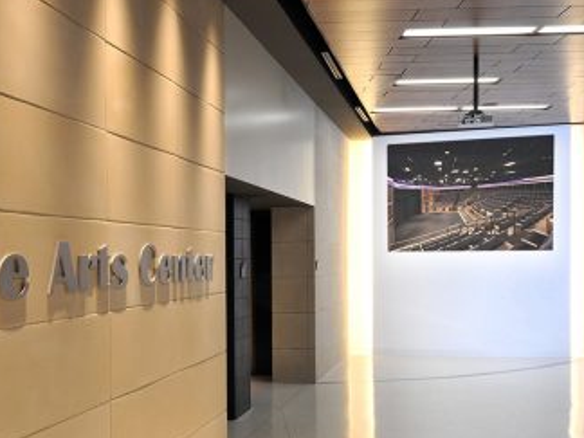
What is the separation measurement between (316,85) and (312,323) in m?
3.58

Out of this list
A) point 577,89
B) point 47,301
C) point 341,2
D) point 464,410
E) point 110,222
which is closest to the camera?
point 47,301

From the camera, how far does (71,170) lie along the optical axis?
4.92 meters

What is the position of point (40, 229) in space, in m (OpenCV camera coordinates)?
(-1.21, 0.05, 4.52)

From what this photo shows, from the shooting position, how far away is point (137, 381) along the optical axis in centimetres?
594

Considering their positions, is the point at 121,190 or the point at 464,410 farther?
the point at 464,410

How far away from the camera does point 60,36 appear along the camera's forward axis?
481cm

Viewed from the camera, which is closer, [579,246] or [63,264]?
[63,264]

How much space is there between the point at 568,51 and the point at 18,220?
8.69m

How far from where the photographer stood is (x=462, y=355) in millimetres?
18578

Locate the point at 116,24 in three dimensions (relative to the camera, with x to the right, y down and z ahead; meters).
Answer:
(-1.04, -1.15, 5.67)

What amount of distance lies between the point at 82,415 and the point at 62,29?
6.58ft

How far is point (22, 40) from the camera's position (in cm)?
435

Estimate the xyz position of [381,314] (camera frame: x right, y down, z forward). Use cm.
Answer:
(176, 191, 1931)

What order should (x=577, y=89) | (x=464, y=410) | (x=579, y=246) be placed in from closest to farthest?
(x=464, y=410)
(x=577, y=89)
(x=579, y=246)

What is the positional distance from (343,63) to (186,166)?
524cm

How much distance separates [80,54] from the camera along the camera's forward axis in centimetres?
507

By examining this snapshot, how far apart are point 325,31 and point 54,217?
602 centimetres

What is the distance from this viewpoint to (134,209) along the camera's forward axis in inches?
234

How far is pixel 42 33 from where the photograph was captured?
4.59 metres

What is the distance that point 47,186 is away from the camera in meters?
4.61

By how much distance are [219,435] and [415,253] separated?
456 inches

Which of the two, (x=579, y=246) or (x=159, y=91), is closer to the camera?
(x=159, y=91)
